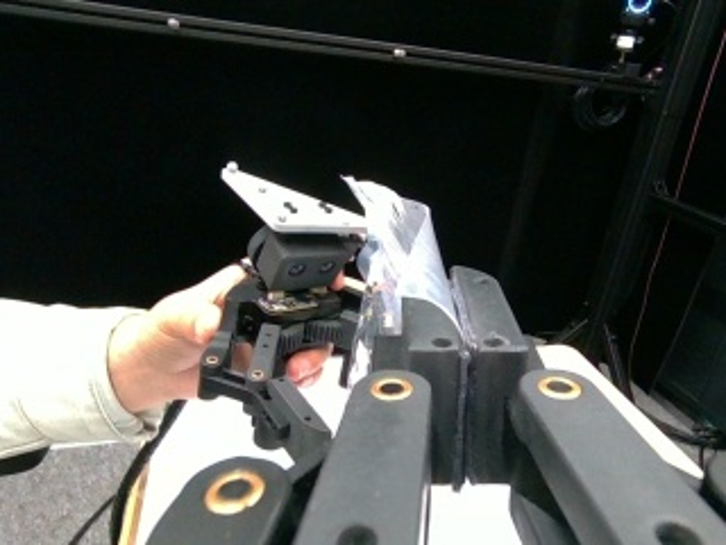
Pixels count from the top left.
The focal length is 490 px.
From the camera's viewpoint, the closer of the surface at [100, 384] and the surface at [71, 487] is the surface at [100, 384].
Looking through the camera, the surface at [640, 246] is about 144.5 cm away.
Measured point to point, the surface at [640, 246] and the surface at [720, 212] are 26.4 cm apart.
Relative to the camera, the surface at [432, 355] sits at a depth of 7.8 cm.
The estimated depth of the surface at [720, 212] from the camera is 120.4 cm.
The distance from the camera to the surface at [173, 82] is 106.8 cm.
Relative to the camera, the surface at [704, 69] sits at a depth of 119.5 cm.
